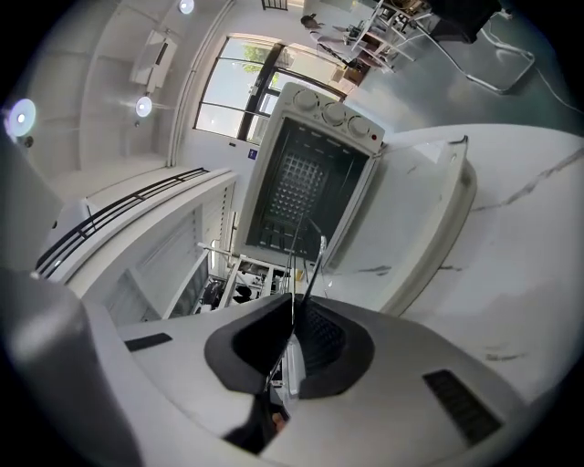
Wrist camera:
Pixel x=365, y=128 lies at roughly 245mm from the camera.
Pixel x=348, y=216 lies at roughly 333mm from the camera.
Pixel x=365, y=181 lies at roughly 303mm from the camera.
